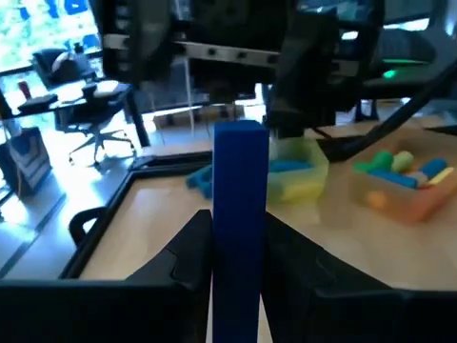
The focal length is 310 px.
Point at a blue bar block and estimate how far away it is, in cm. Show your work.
Position in the image: (242, 136)
Edges: (213, 232), (264, 232)
Apparent span = 264 − 213 = 51 px
True span ≈ 1.4 cm
Depth = focal length × true span / apparent span = 310 × 1.4 / 51 = 8.5 cm
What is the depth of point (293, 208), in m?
0.529
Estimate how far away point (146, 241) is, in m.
0.529
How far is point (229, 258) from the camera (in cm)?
8.6
